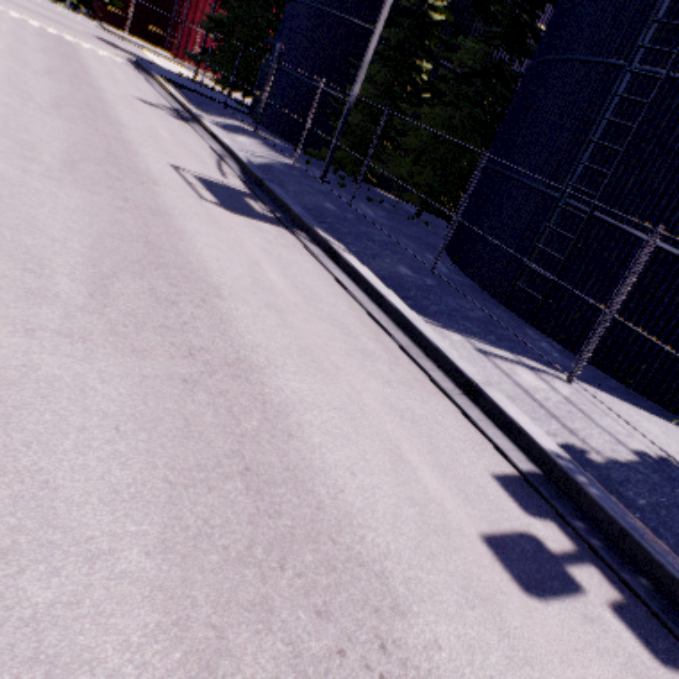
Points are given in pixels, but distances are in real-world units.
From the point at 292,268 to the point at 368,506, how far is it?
6.16 meters

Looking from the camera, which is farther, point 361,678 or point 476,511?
point 476,511

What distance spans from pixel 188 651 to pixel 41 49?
24848 mm

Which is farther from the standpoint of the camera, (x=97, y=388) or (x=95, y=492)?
(x=97, y=388)

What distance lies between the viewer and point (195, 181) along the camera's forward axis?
44.1ft

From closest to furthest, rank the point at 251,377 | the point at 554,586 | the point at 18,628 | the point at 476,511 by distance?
the point at 18,628
the point at 554,586
the point at 476,511
the point at 251,377

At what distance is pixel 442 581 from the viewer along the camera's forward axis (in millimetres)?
4159

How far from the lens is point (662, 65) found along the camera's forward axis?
11.5m

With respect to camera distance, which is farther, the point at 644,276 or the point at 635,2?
the point at 635,2

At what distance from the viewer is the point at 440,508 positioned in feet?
16.6

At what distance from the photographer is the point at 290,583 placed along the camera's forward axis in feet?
12.1

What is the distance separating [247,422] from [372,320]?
4.43 meters

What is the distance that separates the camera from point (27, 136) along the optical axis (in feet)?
36.7

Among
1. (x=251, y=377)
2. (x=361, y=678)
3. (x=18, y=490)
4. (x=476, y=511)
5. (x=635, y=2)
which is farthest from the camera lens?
(x=635, y=2)

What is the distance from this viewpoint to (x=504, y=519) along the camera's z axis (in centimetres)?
527

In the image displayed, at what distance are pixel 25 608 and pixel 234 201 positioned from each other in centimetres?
1112

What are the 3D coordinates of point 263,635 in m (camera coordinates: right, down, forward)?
(-0.41, 1.69, 3.27)

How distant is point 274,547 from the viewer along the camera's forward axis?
155 inches

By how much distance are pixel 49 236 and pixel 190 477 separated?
4.44 meters

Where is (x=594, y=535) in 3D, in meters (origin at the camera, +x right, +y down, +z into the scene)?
(2.64, 2.03, 5.44)

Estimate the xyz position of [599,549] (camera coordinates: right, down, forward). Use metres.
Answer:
(2.60, 2.10, 5.23)

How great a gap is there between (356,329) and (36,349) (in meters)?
4.43

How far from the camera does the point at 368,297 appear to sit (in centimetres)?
1023
